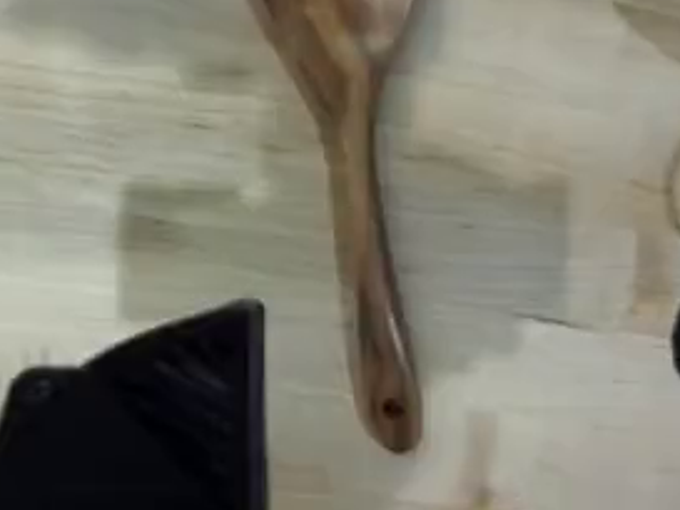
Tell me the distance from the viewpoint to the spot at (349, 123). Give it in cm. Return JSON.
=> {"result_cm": 37.0}
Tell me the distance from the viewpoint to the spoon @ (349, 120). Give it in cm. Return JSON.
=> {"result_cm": 37.0}
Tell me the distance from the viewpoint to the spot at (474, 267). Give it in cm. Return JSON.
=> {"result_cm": 40.3}
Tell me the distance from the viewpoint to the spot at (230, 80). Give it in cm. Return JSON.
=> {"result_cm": 37.1}
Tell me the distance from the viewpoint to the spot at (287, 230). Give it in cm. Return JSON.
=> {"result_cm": 38.3}
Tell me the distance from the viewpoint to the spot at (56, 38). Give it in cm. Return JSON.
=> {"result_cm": 35.5}
